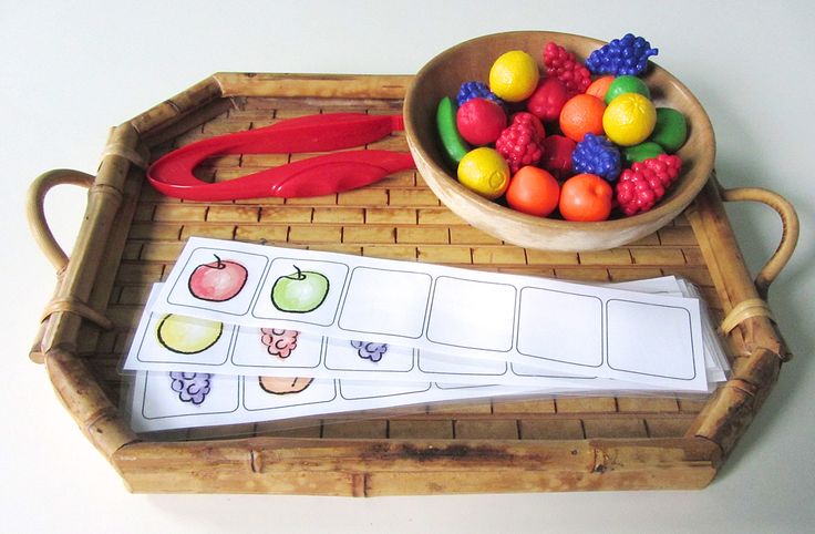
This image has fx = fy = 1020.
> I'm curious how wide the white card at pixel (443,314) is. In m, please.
0.041 meters.
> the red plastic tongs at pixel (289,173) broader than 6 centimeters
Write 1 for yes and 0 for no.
0
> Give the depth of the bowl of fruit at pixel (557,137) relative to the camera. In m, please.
0.553 meters.
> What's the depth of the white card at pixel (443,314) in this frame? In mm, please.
516 millimeters.
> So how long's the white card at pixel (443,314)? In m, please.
0.270 meters.
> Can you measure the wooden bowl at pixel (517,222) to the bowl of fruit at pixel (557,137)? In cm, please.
7.2 centimeters.
